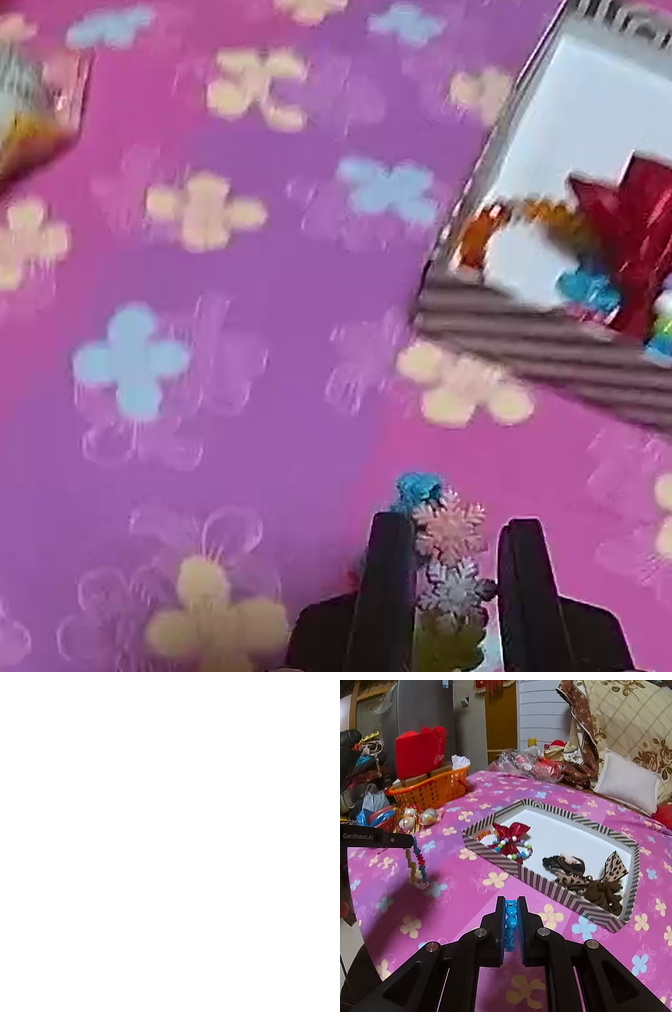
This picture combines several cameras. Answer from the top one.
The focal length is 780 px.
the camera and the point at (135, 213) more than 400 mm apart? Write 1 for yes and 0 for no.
0

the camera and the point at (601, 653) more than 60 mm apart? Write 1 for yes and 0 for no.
1

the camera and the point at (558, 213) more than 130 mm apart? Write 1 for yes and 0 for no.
1

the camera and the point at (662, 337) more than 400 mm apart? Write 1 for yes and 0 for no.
0

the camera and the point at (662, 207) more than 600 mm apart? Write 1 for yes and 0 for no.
0

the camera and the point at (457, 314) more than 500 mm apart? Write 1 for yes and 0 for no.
0

